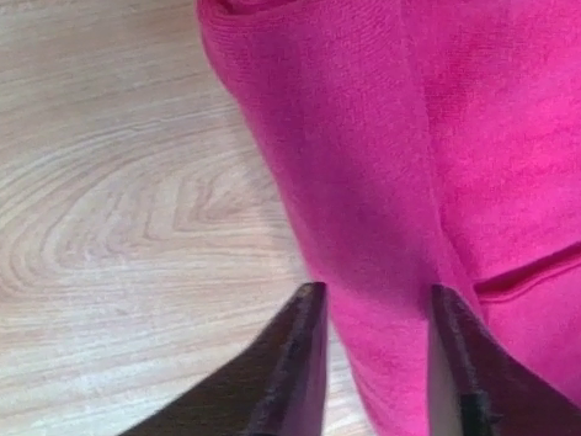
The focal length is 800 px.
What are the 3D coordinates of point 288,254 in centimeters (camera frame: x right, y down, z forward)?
(0.0, 0.9, 20.2)

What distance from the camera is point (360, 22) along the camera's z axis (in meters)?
0.127

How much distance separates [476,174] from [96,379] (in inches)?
4.41

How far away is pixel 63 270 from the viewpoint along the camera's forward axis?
0.190 meters

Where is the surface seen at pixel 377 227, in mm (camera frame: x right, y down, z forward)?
(17, 2, 150)

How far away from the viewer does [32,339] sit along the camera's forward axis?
20.2 centimetres

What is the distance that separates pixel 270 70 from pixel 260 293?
0.090 m

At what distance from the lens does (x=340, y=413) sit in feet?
0.820

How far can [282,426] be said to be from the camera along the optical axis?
3.46 inches

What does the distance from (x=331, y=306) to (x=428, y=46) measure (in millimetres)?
58

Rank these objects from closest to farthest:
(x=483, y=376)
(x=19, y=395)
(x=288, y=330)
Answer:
(x=483, y=376) < (x=288, y=330) < (x=19, y=395)

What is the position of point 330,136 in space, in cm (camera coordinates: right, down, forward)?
(0.7, -1.4, 13.7)

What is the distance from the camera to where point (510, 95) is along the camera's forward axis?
0.175 meters

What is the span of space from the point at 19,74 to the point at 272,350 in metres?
0.082

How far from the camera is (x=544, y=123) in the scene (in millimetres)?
183

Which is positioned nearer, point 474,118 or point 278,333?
point 278,333

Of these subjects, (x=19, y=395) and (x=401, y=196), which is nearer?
(x=401, y=196)

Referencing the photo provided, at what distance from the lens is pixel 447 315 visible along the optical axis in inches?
4.92

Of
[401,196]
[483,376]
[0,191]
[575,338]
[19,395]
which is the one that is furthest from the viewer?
[575,338]

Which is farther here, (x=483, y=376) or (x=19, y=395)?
(x=19, y=395)

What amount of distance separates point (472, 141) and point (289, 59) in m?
0.068

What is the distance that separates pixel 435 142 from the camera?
0.582 feet

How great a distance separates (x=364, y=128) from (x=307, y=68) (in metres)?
0.016
